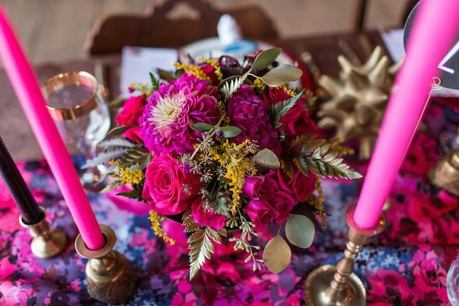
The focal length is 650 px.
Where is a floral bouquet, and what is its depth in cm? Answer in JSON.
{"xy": [225, 156], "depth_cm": 78.9}
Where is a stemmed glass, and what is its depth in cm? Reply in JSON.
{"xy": [78, 115], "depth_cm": 96.1}
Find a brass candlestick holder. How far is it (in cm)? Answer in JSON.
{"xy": [45, 237], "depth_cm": 93.6}
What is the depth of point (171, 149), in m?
0.785
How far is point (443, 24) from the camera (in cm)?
59.1
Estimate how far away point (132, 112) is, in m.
0.853
